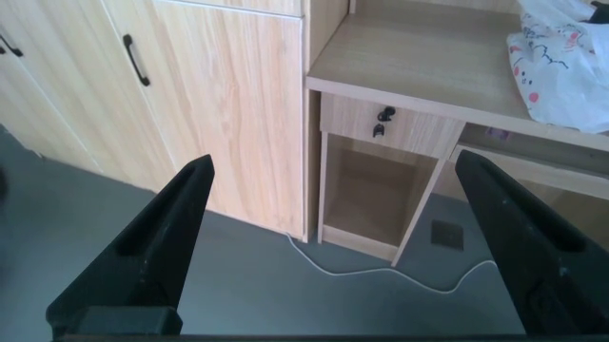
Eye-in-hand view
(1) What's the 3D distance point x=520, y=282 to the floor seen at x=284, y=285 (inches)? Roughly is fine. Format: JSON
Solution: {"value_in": 37}
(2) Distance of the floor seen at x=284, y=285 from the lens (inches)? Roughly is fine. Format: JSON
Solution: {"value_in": 38}
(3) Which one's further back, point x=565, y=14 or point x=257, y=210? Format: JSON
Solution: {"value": "point x=257, y=210"}
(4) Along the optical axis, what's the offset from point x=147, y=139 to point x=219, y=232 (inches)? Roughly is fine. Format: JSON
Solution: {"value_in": 8}
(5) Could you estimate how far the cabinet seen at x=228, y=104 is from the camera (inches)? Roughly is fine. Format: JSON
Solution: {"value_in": 27}
